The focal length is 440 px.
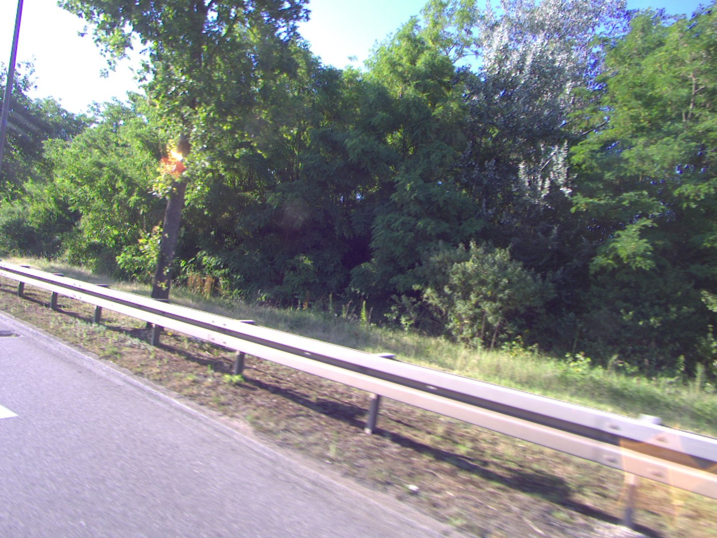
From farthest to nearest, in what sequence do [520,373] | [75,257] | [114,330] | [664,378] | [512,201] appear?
[75,257] > [512,201] > [664,378] > [520,373] > [114,330]

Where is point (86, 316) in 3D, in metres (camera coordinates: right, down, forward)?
(-5.39, 0.91, 8.62)

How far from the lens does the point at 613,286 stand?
11416mm

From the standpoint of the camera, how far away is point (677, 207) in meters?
11.4

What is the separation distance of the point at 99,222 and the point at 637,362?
22.5m

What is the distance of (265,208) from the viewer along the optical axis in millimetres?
17260

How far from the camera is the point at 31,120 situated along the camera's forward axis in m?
14.3

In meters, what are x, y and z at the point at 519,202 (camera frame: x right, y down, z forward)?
(4.37, -1.74, 12.22)

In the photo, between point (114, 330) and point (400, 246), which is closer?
point (114, 330)

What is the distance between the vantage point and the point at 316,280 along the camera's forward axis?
15.7 metres

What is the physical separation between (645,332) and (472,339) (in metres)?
4.05

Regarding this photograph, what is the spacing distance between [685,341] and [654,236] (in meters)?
2.64

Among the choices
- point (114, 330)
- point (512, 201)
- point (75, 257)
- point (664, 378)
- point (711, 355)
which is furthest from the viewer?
point (75, 257)

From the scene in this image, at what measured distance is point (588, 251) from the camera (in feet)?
38.2

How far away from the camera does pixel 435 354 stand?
9103 millimetres

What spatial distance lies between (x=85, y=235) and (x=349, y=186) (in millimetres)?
14771

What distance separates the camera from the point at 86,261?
2112cm

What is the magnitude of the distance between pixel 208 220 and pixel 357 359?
36.6ft

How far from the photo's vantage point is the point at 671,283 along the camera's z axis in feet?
35.3

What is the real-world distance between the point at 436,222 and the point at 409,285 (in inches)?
77.3

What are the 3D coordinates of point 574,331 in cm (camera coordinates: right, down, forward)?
(604, 167, 1250)

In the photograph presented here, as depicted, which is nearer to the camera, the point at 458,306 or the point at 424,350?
the point at 424,350

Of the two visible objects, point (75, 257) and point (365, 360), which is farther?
point (75, 257)
